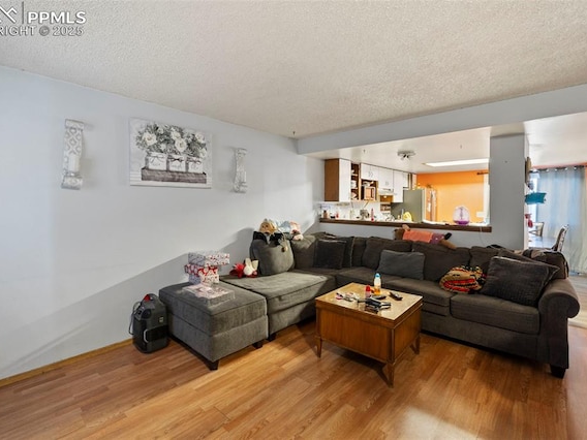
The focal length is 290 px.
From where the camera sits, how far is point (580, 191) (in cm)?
561

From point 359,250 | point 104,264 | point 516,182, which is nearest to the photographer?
point 104,264

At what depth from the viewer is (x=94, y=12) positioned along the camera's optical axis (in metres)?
1.57

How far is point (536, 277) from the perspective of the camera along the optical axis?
8.62 ft

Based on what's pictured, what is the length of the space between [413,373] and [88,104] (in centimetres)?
362

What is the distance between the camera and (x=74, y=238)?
2.51 m

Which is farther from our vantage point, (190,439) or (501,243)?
(501,243)

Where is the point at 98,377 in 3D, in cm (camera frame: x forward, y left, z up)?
(230, 156, -126)

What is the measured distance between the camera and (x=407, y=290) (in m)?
3.14

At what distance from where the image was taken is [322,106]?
3.14 metres

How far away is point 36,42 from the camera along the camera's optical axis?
186cm

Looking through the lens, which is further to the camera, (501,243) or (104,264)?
(501,243)

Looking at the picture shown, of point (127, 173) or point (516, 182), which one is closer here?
point (127, 173)

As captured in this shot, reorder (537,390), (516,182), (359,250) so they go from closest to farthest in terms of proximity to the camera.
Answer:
(537,390)
(516,182)
(359,250)

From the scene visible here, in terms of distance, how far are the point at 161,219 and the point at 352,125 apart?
267cm

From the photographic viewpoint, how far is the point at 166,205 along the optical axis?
10.2 feet

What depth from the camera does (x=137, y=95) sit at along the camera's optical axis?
276 centimetres

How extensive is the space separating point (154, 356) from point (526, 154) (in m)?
4.79

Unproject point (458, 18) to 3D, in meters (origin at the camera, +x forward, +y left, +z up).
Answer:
(1.66, -0.93, 1.14)

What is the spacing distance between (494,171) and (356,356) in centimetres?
270

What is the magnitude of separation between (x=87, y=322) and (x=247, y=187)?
228 centimetres

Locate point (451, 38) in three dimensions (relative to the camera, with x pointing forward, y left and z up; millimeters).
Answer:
(1866, -994, 1146)

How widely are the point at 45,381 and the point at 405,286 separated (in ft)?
10.9
